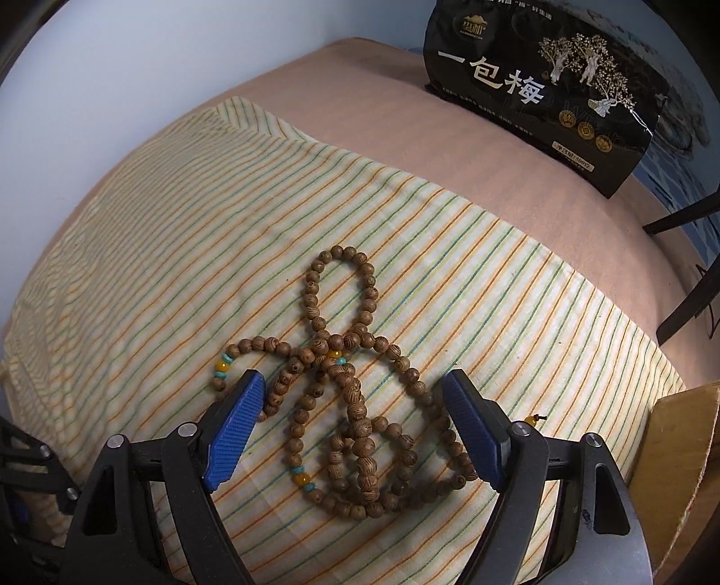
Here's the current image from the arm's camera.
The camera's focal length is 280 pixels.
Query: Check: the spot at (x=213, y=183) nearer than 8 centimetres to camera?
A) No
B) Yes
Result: A
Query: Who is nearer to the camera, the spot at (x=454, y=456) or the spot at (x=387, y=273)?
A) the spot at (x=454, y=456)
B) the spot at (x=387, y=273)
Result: A
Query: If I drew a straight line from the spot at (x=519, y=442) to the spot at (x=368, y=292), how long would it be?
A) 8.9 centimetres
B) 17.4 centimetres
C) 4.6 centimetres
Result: A
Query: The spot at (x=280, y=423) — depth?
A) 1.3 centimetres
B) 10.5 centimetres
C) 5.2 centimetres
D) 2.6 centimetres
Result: B
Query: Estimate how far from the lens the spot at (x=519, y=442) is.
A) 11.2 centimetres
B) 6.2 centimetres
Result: B
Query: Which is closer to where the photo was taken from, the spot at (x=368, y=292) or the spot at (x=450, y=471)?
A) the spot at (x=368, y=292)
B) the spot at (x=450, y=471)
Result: B
